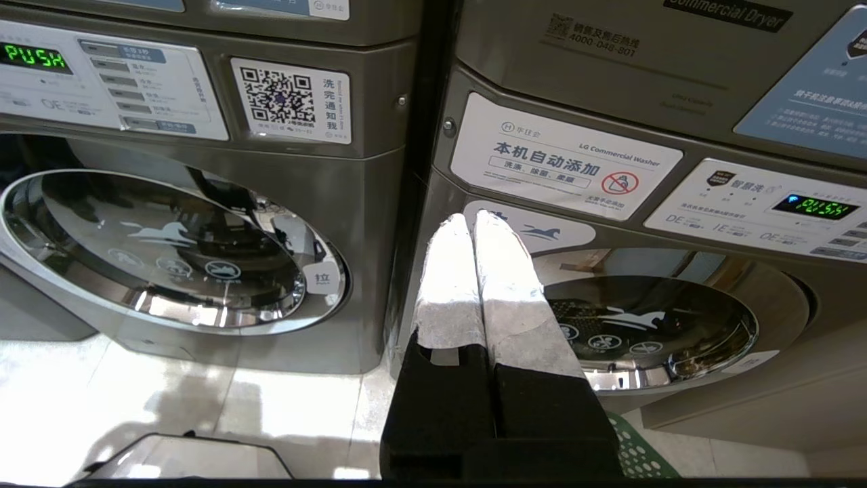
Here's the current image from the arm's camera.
### Given the washer at [200, 197] and the green laundry basket at [645, 465], return the one closer to the camera.
the washer

### What's the depth to the white tag at [537, 158] (millimetres)?
I'd say 404 mm.

### So how far is the white tag at [537, 158] from the washer at [200, 197] (millimetres)?
approx 406 mm

